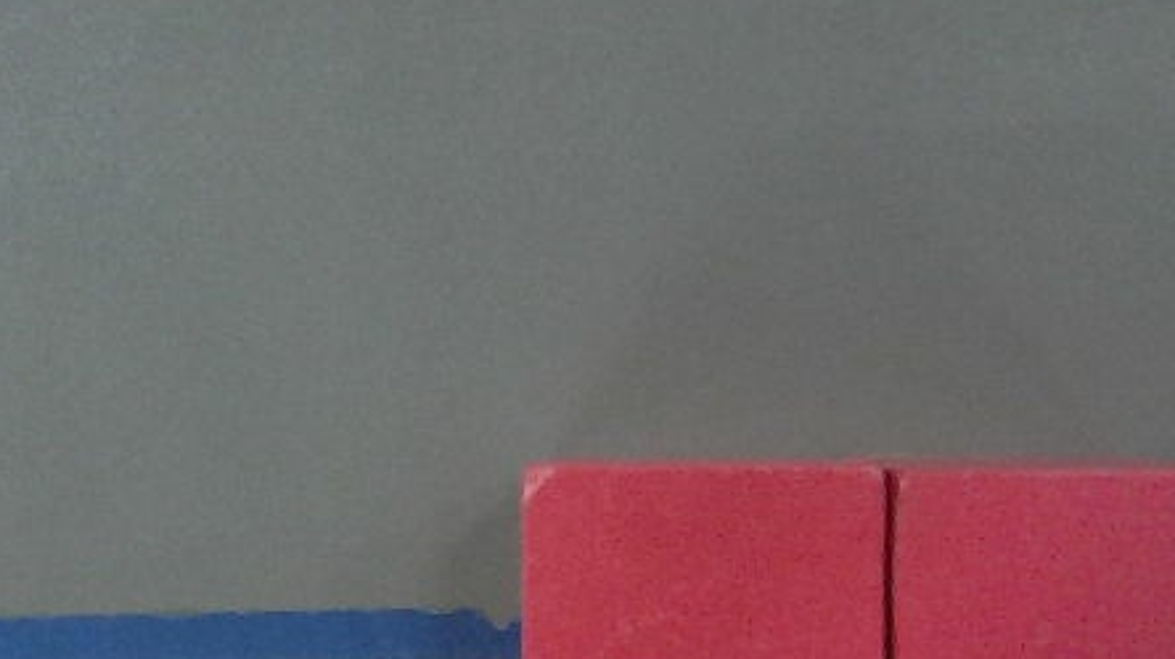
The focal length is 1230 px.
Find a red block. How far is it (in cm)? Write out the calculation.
Location: (702, 599)
Opposite edges: (525, 649), (882, 649)
Span in pixels = 882 − 525 = 357 px
Actual span ≈ 4.9 cm
Distance from the camera = focal length × actual span ÷ span in pixels = 1230 × 4.9 ÷ 357 = 16.9 cm
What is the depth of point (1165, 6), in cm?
21.1
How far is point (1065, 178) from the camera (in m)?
0.213
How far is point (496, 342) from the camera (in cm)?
21.7
